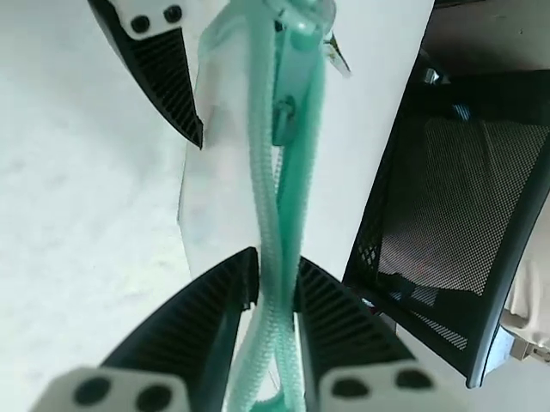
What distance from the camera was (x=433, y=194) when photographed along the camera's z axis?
0.704m

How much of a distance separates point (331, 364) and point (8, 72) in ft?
0.881

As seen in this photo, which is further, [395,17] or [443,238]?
[443,238]

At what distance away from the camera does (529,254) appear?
0.548 m

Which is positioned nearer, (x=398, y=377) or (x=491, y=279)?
(x=398, y=377)

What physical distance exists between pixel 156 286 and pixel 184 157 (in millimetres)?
118

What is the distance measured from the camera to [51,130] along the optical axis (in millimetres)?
265

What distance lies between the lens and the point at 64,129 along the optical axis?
270 millimetres

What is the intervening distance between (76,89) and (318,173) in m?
0.250

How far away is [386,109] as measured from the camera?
47.8cm

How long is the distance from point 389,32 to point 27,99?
0.371 meters

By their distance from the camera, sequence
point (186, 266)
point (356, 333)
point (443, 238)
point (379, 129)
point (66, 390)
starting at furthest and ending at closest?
point (443, 238), point (379, 129), point (186, 266), point (356, 333), point (66, 390)

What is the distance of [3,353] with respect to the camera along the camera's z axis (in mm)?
284

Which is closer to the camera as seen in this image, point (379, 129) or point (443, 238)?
point (379, 129)

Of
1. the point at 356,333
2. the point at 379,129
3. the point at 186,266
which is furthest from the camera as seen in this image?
the point at 379,129

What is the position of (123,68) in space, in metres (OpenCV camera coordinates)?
(-0.116, -0.100, 0.282)

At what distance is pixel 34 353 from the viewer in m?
0.298

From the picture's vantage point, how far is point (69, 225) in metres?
0.289

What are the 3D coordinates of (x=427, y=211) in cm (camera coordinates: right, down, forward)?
(26.2, 1.0, 70.6)

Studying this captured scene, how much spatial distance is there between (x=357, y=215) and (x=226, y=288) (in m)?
0.400

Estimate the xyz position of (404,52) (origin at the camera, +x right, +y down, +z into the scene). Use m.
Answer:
(0.146, -0.186, 0.471)

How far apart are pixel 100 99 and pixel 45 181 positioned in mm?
69

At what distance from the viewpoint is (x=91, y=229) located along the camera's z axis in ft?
0.982
